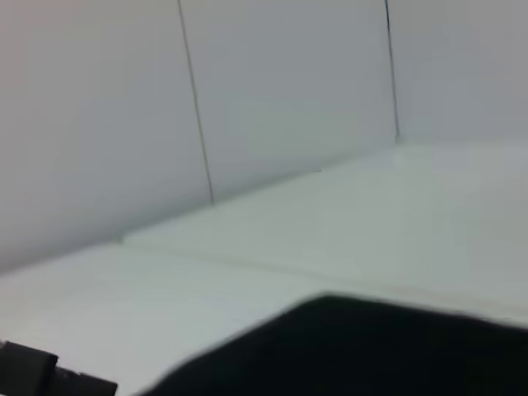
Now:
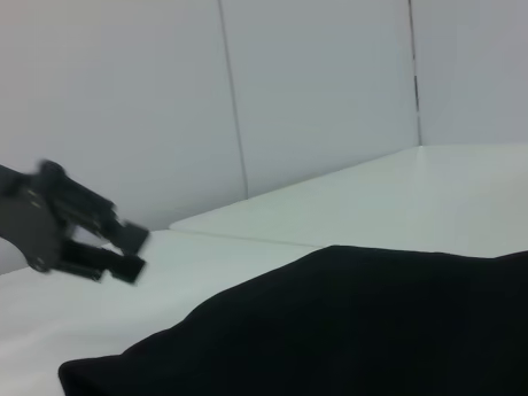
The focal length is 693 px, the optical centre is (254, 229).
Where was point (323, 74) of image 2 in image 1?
[292, 66]
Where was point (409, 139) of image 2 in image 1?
[386, 133]
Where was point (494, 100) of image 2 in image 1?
[474, 91]
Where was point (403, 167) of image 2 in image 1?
[379, 165]
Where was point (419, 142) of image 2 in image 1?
[397, 136]
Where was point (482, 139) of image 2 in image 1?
[463, 133]
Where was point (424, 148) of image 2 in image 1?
[401, 142]
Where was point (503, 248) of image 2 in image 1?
[482, 276]
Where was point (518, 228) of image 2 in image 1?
[499, 249]
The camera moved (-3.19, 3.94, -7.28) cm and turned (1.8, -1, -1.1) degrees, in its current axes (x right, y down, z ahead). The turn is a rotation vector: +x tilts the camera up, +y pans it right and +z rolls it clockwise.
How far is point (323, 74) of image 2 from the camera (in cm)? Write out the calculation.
In image 1: (292, 66)
Lens distortion: small
With the camera's turn undone = (292, 66) rotated by (-1.8, 1, 1.1) degrees = (307, 90)
Shift in x = 307 - 323 = -16 px
Pixels from centre = 307 - 254 = 53 px
Depth = (focal length * move right - pixels from centre * move ahead) / shift = (693 * (-3.19) - 53 * (-7.28)) / (-16) = (-2210.67 - (-385.84)) / (-16) = -1824.83 / (-16) = 114.1 cm
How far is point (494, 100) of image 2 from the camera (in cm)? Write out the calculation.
In image 1: (474, 91)
Lens distortion: small
With the camera's turn undone = (474, 91) rotated by (-1.8, 1, 1.1) degrees = (489, 117)
Shift in y = 117 - 100 = 17 px
Pixels from centre = 117 - 229 = -112 px
Depth = (focal length * move down - pixels from centre * move ahead) / shift = (693 * 3.94 - (-112) * (-7.28)) / 17 = (2730.42 - 815.36) / 17 = 1915.06 / 17 = 112.7 cm
